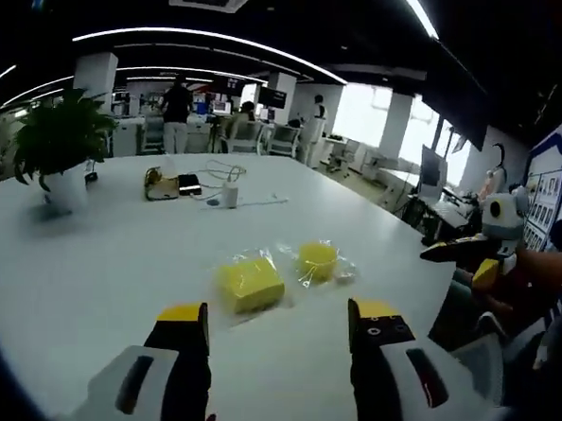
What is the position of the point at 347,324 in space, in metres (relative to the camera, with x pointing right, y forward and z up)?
(0.112, 0.283, -0.192)

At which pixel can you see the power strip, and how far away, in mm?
[230, 195], 538 mm

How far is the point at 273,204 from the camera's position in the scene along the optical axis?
2.083ft

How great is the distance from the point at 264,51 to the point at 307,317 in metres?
5.89

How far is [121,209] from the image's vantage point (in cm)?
41.1

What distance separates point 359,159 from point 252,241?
5143mm

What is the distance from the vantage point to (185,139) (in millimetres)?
2485

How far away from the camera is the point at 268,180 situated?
0.83 m

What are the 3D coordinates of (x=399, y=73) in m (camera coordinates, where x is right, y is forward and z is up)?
(2.526, 2.927, 2.897)

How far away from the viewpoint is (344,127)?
17.227 feet

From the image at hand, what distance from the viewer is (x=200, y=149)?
290.1 cm

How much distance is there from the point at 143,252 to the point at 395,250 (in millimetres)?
654

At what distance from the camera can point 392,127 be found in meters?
4.13

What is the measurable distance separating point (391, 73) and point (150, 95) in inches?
243.81

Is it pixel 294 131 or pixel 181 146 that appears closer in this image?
pixel 181 146

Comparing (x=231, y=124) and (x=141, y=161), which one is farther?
(x=231, y=124)

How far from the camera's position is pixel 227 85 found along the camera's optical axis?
2.90 metres

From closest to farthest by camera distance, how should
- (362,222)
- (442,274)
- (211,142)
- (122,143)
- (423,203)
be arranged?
1. (442,274)
2. (362,222)
3. (423,203)
4. (122,143)
5. (211,142)

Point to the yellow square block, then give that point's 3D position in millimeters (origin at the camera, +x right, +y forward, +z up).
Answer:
(248, 285), at (-48, 277, -110)

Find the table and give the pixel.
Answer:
(85, 267)
